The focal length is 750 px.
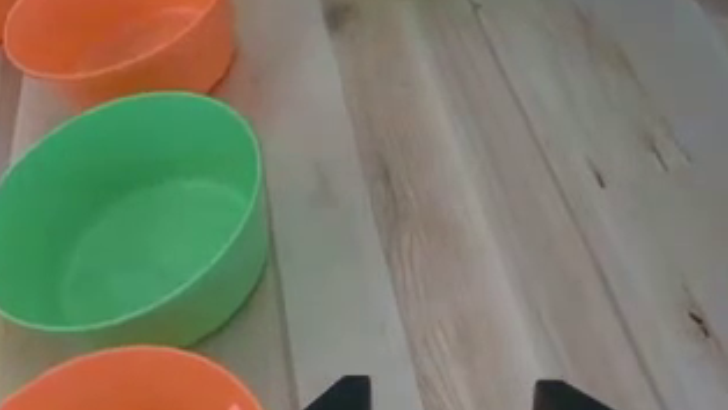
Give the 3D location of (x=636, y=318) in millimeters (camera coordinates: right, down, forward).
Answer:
(98, 41, 267)

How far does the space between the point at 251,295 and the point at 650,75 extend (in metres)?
0.202

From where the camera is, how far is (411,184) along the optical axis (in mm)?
332

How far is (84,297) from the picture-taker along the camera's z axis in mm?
323

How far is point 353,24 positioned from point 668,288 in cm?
22.4

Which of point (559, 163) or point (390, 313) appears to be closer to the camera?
point (390, 313)

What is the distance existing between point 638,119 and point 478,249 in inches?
3.71

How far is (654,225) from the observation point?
0.952 ft

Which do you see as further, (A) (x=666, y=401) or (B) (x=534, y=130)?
(B) (x=534, y=130)

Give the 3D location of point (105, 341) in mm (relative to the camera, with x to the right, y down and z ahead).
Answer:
(-96, 51, 277)

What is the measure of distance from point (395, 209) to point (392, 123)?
5.3 cm

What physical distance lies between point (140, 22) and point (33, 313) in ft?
0.695

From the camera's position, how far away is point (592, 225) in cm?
29.7

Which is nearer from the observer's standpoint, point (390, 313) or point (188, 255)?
point (390, 313)

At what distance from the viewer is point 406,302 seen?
0.292 m

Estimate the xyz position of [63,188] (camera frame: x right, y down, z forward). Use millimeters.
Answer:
(-132, -7, 337)

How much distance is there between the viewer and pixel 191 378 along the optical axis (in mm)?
246

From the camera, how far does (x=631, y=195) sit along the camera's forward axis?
11.92 inches

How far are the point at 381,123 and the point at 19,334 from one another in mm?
187

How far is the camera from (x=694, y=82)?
13.18 inches

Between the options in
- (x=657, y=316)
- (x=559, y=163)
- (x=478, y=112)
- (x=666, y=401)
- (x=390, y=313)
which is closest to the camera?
(x=666, y=401)

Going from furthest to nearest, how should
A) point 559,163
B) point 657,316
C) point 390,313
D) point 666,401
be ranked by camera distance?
point 559,163 → point 390,313 → point 657,316 → point 666,401

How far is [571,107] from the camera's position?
0.341 m
